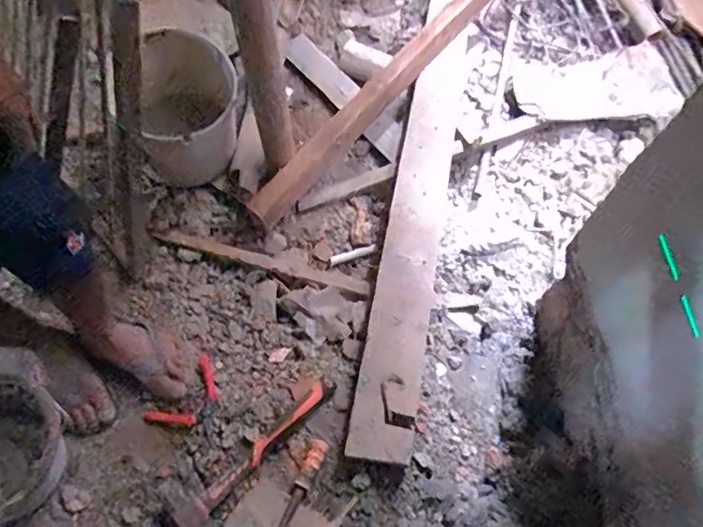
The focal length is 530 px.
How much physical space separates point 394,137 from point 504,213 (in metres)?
0.348

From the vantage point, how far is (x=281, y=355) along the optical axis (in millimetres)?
1093

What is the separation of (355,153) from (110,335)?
72.5cm

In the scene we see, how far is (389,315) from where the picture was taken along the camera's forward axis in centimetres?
102.2

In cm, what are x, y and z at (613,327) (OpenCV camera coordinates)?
(43.2, 10.6, 87.9)

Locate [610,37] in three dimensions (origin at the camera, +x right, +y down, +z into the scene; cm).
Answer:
(70.9, -61.9, 145.9)

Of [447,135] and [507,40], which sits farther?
[507,40]

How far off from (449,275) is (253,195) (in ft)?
1.595

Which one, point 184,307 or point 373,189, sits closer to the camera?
point 184,307

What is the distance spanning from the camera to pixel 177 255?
3.831ft

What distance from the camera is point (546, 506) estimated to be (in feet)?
3.040

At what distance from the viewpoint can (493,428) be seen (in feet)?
3.365

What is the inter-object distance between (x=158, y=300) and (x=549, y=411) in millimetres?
803

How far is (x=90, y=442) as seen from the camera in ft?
3.178

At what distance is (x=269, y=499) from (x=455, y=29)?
3.634ft

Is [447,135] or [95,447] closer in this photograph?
[95,447]

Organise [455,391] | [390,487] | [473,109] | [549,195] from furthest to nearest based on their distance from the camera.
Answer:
[473,109], [549,195], [455,391], [390,487]

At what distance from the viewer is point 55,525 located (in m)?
0.910

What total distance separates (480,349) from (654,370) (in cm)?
36.6

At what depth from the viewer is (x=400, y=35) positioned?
5.142ft

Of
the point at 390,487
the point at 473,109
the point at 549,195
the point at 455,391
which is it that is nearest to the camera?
the point at 390,487

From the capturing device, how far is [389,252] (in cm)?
110.5

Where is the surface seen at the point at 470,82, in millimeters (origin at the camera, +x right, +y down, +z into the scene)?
(318, -481, 1420)
